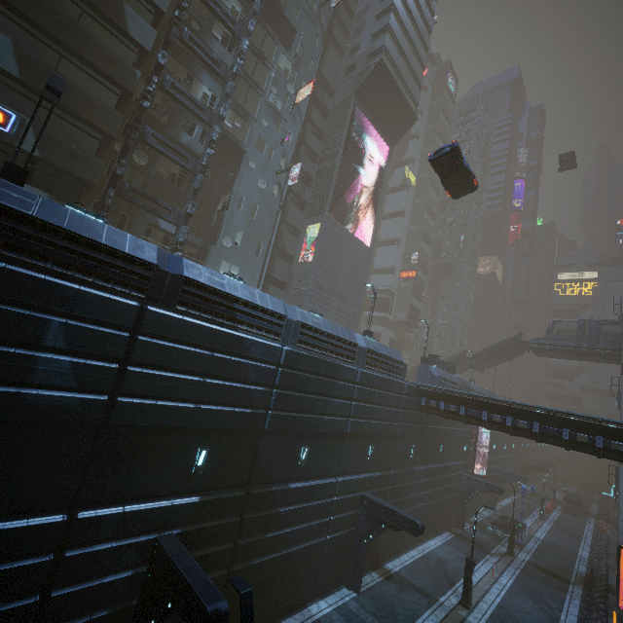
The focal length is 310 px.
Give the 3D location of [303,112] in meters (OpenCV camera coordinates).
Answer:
(-0.84, -20.21, 31.62)

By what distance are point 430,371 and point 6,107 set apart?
1242 inches

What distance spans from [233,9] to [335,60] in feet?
51.1

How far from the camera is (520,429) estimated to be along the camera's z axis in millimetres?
18594

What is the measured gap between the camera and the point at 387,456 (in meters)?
20.9

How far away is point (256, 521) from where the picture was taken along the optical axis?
42.3 ft

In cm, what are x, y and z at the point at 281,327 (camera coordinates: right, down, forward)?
(-137, 74, 1440)

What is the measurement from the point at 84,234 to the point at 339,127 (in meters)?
33.2

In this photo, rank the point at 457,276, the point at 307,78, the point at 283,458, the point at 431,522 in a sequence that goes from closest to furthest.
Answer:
the point at 283,458 < the point at 431,522 < the point at 307,78 < the point at 457,276

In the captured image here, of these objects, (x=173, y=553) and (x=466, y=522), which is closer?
(x=173, y=553)

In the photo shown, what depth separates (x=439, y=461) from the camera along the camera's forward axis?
2725cm

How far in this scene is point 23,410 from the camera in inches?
303

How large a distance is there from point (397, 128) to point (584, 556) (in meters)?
50.3

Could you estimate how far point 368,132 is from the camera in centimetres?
4941

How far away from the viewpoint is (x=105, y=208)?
1853 centimetres

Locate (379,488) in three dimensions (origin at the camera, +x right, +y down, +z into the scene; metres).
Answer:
(4.33, 11.31, 19.94)

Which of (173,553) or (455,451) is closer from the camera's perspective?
(173,553)

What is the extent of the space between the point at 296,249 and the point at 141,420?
26.0 m

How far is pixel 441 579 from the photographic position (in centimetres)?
2042

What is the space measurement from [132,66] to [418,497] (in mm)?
34237

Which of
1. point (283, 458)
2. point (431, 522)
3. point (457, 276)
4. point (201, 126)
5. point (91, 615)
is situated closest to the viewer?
point (91, 615)

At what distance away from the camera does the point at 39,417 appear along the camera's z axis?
791 centimetres

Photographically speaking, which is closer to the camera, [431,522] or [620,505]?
[431,522]
